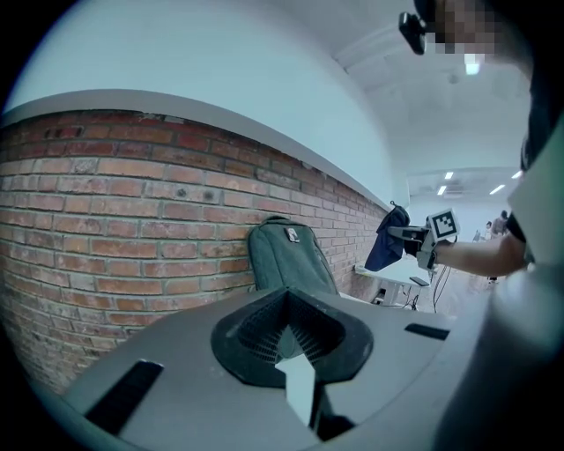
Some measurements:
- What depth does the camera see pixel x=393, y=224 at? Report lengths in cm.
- 32.0 cm
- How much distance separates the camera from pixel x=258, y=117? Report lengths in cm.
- 33.0 cm
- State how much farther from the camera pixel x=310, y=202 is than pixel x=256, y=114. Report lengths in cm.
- 36.4 cm
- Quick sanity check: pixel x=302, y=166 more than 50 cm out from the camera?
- yes
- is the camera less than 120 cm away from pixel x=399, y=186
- no
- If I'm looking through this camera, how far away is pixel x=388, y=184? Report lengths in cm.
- 127.5 cm
